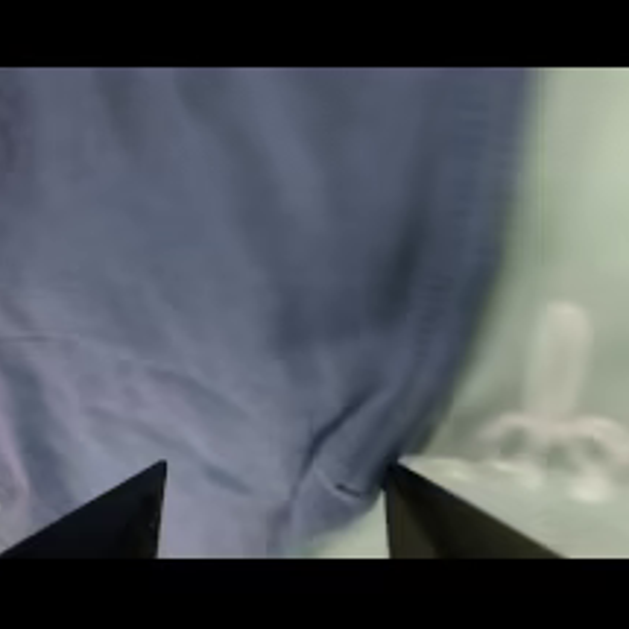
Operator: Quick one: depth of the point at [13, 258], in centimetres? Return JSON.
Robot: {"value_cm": 20.8}
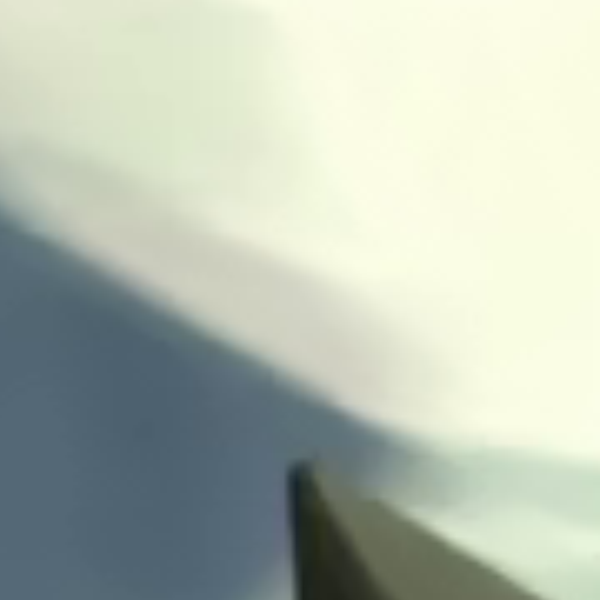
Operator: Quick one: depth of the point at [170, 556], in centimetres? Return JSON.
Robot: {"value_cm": 30.3}
